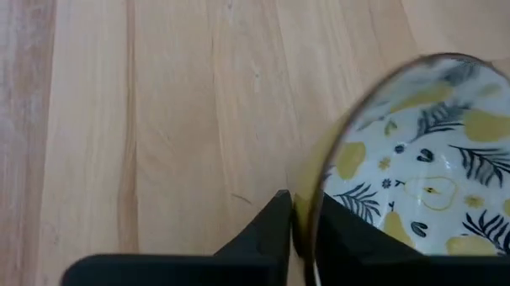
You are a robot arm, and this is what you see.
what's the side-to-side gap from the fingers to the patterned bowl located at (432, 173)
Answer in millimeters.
right 70 mm
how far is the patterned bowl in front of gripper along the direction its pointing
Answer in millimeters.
27 mm
